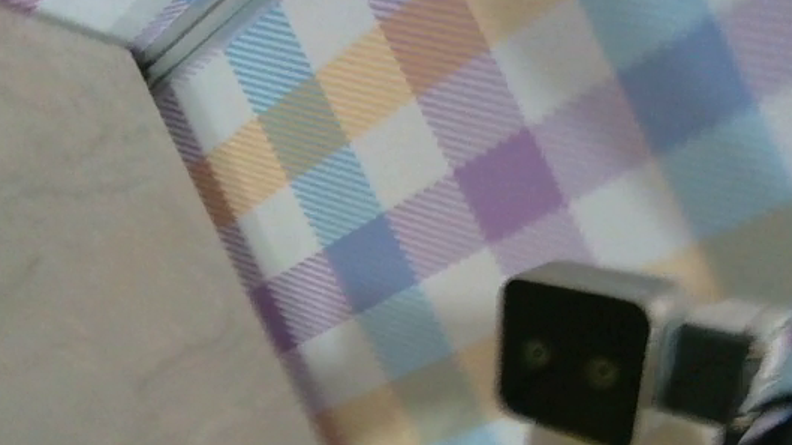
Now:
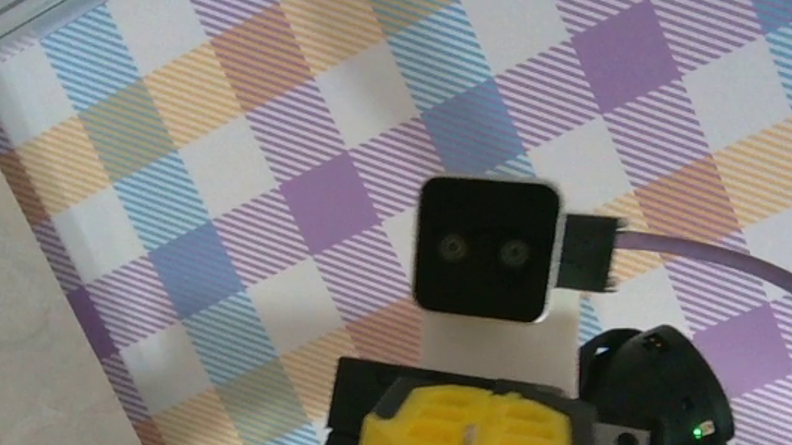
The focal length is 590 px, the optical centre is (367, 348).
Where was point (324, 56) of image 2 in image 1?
[499, 24]
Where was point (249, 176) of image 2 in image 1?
[421, 164]
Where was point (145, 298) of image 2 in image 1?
[322, 294]
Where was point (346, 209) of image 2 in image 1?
[527, 192]
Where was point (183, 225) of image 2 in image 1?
[356, 219]
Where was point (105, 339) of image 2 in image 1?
[284, 335]
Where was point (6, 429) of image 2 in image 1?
[194, 429]
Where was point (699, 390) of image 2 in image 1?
moved
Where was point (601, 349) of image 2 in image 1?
moved
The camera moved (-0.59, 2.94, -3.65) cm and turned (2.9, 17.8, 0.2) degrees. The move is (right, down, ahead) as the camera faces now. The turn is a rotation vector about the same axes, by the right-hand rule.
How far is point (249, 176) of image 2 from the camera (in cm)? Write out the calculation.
In image 1: (421, 164)
Lens distortion: small
Without the rotation = (421, 164) rotated by (-2.9, -17.8, -0.2) degrees = (235, 193)
Disparity in y = 193 - 176 = 17 px
Pixels from centre = 193 - 348 = -155 px
Depth = (focal length * move down - pixels from centre * move ahead) / disparity = (590 * 2.94 - (-155) * (-3.65)) / 17 = (1734.6 - 565.75) / 17 = 1168.85 / 17 = 68.8 cm
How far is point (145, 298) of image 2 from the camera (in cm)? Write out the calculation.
In image 1: (322, 294)
Lens distortion: small
Without the rotation = (322, 294) rotated by (-2.9, -17.8, -0.2) degrees = (127, 322)
Disparity in y = 322 - 298 = 24 px
Pixels from centre = 322 - 348 = -26 px
Depth = (focal length * move down - pixels from centre * move ahead) / disparity = (590 * 2.94 - (-26) * (-3.65)) / 24 = (1734.6 - 94.9) / 24 = 1639.7 / 24 = 68.3 cm
